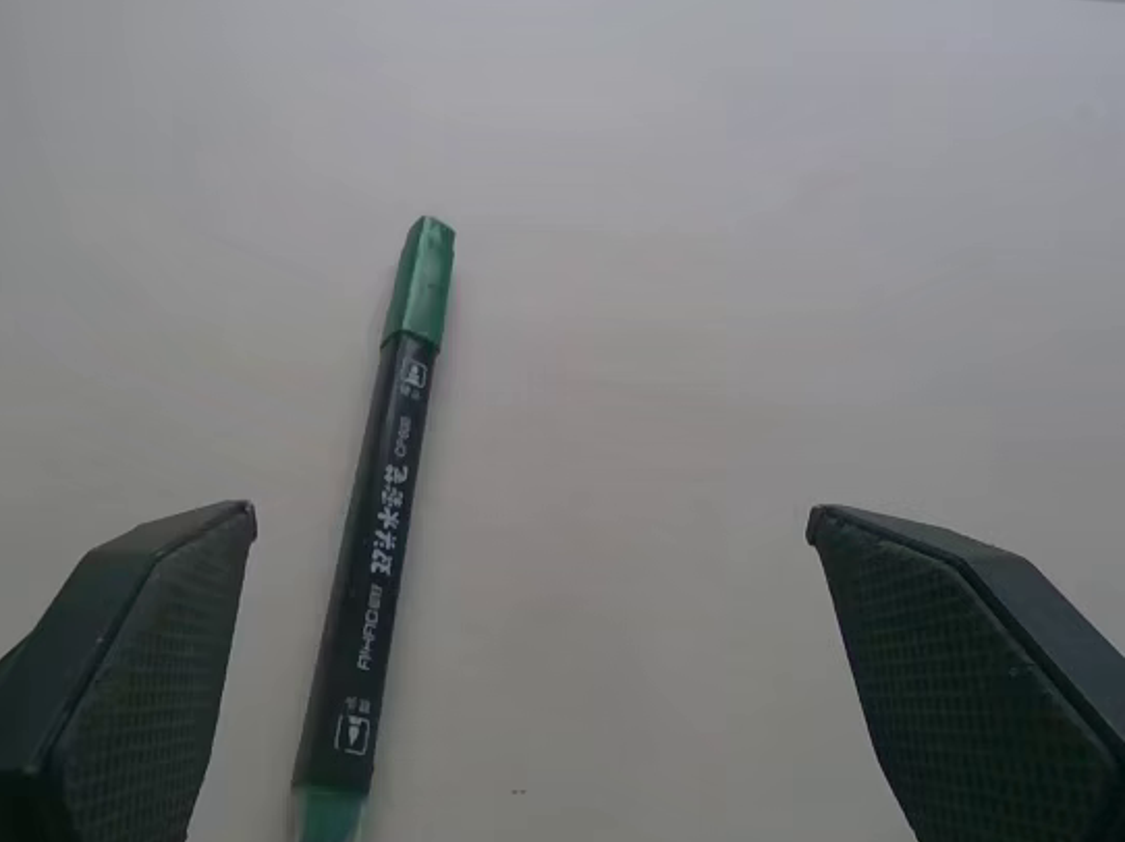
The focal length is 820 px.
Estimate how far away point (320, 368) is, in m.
0.160
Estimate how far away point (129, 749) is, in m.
0.066
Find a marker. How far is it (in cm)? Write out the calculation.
Pixel: (382, 525)
Opposite edges: (332, 584), (398, 595)
Apparent size = √((398 − 332)² + (595 − 584)²) = 67 px
Physical size ≈ 1.1 cm
Distance from the camera = focal length × physical size / apparent size = 820 × 1.1 / 67 = 13.5 cm
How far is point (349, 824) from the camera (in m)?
0.124
